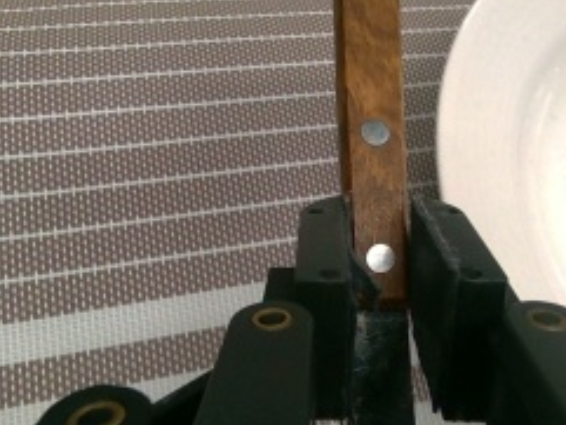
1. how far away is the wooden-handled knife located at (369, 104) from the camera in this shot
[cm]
~10.3 cm
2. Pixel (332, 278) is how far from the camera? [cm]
~7.9 cm
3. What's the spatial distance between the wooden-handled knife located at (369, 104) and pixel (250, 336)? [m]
~0.056 m
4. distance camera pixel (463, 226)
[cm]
~8.9 cm
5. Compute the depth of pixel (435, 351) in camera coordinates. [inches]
~3.2 in
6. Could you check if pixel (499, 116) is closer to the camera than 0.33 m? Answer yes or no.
Yes
